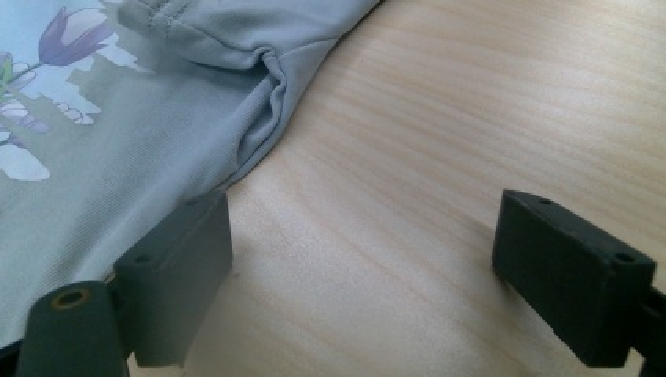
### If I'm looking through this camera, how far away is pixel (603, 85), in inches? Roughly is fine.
5 inches

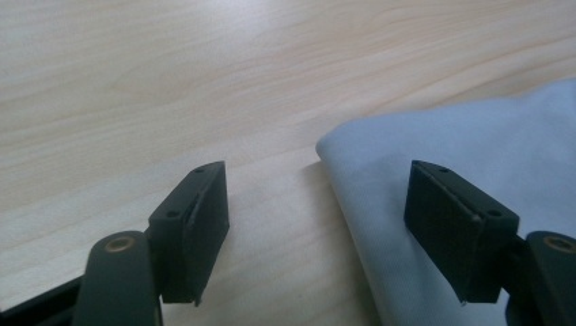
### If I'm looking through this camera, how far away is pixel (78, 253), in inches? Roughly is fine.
4 inches

